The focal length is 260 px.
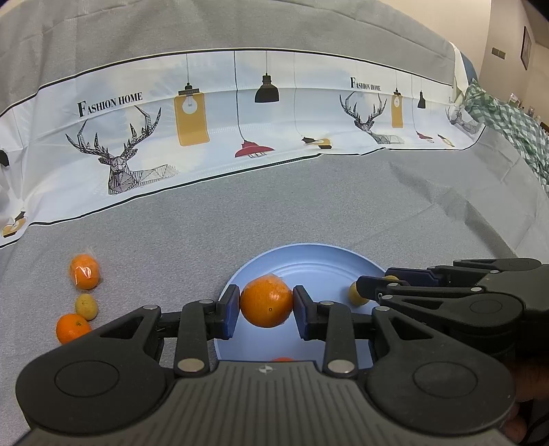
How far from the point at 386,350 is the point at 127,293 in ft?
0.851

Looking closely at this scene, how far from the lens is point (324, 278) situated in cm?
27.6

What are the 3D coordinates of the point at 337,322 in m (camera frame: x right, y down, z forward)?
(0.025, 0.034, 0.086)

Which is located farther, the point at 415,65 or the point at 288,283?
the point at 415,65

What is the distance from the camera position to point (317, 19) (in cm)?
44.0

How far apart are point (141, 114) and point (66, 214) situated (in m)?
0.232

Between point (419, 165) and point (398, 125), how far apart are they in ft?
0.848

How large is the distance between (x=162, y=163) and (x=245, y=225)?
217mm

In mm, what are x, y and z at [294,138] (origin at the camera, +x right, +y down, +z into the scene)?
(56, -200, 532)

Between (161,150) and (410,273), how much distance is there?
45.1cm

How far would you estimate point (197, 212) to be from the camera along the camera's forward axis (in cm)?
34.2

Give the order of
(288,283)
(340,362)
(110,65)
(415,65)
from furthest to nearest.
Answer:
(415,65) → (110,65) → (288,283) → (340,362)

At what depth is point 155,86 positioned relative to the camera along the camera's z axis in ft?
1.273

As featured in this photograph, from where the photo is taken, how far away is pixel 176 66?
38.5cm

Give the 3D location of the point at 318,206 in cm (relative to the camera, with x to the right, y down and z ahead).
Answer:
(7.5, -3.4, 37.4)

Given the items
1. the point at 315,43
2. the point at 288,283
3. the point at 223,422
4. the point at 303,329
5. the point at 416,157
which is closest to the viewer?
the point at 223,422

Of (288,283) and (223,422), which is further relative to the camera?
(288,283)

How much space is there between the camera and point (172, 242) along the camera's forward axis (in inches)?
11.77

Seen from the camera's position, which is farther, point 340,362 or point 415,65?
point 415,65

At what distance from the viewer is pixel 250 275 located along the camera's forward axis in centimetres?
25.6

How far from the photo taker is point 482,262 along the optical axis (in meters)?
0.154

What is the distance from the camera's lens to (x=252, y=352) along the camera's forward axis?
0.687ft

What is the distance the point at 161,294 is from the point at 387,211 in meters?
0.349
